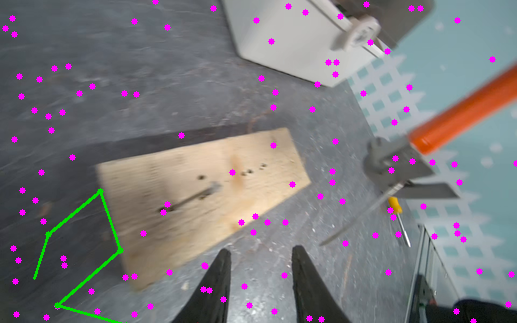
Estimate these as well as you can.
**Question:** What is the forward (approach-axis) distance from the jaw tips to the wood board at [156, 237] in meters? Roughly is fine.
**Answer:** 0.02 metres

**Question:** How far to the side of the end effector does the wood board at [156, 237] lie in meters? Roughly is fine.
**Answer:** left: 0.07 metres

